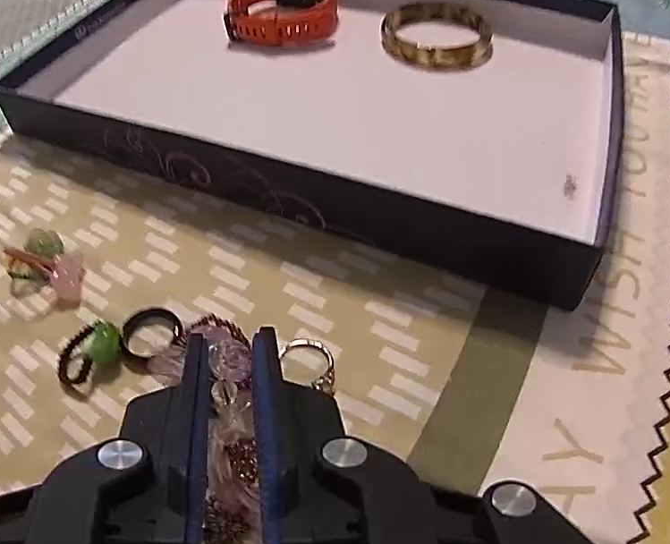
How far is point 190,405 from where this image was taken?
94 millimetres

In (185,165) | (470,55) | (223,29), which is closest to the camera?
(185,165)

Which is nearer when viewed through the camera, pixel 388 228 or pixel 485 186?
pixel 388 228

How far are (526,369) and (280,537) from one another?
113 millimetres

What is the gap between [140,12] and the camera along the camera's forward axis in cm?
32.3

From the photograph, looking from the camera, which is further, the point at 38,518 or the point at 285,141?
the point at 285,141

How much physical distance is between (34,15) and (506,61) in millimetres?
377

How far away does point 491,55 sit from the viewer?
27.0 centimetres

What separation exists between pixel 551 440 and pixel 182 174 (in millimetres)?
171

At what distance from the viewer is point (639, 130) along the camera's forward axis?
0.23 m

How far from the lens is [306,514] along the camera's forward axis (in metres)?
0.08

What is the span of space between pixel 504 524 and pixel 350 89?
8.87 inches

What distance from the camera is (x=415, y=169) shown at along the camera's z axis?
221 mm

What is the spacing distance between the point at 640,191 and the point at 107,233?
0.23m

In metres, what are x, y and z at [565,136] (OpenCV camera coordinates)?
(0.106, -0.057, 0.228)

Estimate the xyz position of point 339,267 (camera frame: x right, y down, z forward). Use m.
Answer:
(0.002, -0.001, 0.194)

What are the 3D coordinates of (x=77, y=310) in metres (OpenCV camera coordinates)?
(-0.094, 0.016, 0.187)

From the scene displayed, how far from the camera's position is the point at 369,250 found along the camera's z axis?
19.7 centimetres

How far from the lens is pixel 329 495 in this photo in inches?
3.17

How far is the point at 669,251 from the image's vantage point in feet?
0.61

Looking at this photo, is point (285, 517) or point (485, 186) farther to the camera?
point (485, 186)

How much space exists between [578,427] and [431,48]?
0.631 ft

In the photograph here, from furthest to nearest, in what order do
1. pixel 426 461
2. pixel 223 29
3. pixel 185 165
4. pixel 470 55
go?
pixel 223 29
pixel 470 55
pixel 185 165
pixel 426 461
